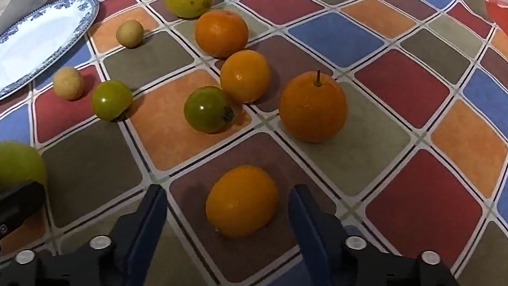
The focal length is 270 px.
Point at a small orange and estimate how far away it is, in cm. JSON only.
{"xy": [242, 202], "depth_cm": 11.5}
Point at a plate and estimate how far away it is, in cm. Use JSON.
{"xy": [46, 34], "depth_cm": 29.3}
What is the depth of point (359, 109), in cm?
17.3
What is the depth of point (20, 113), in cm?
20.4
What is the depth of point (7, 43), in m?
0.299
